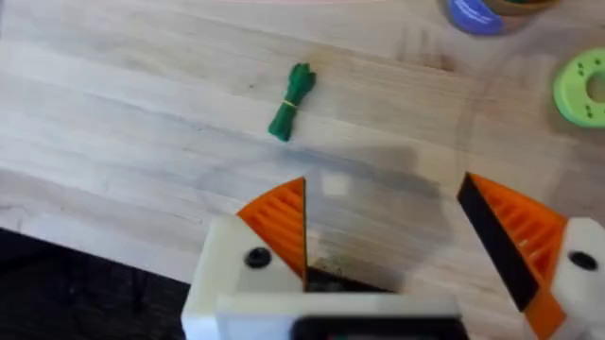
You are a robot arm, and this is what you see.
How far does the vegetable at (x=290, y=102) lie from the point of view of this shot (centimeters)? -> Estimated at 43.1 centimeters.
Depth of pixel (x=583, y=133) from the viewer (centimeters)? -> Somewhere near 42.1 centimeters.
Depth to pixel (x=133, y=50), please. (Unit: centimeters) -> Roughly 47.4 centimeters.
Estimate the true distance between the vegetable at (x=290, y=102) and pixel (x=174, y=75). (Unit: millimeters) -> ~170 millimeters
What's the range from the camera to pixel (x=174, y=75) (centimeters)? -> Depth: 47.0 centimeters.
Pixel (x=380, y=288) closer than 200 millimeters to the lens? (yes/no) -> no
